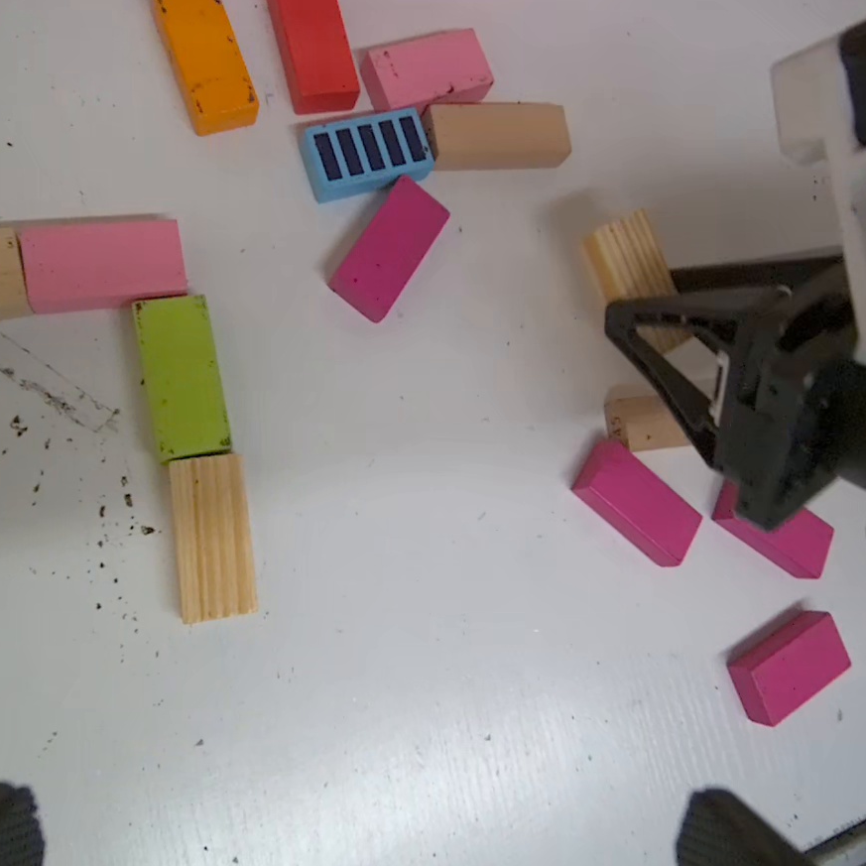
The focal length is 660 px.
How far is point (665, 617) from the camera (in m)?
0.322
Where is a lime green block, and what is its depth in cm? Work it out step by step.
Location: (171, 319)
Edge pixels: (167, 299), (196, 455)
Apparent size = sqrt((196 - 167)**2 + (455 - 299)**2) = 159 px
Real size ~ 6.0 cm
Depth = focal length * real size / apparent size = 660 * 6.0 / 159 = 24.9 cm
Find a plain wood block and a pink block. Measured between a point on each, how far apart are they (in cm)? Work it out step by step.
Plain wood block: pixel (203, 481), depth ~ 25.8 cm
Pink block: pixel (620, 485), depth ~ 31.0 cm
Difference across the image ~ 18.2 cm
Depth difference = 31.0 - 25.8 = 5.2 cm
Total distance = sqrt(difference across the image**2 + depth difference**2) = sqrt(18.2**2 + 5.2**2) = 18.9 cm
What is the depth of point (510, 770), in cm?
29.0
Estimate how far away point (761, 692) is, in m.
0.315
